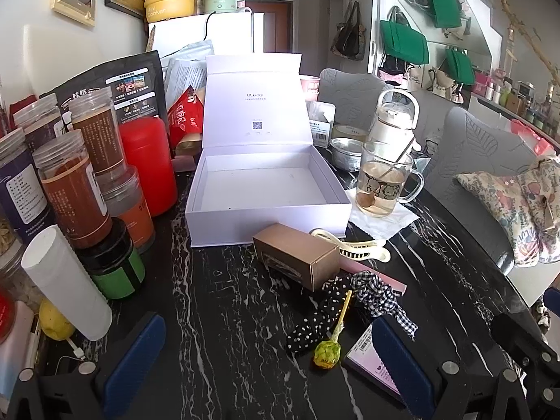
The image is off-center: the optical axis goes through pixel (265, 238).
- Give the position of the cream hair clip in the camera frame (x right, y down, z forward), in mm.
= (117, 8, 321)
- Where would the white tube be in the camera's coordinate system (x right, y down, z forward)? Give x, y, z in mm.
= (-190, 40, 176)
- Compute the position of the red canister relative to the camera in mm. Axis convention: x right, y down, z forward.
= (-177, -107, 333)
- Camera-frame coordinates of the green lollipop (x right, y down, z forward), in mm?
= (56, 102, 207)
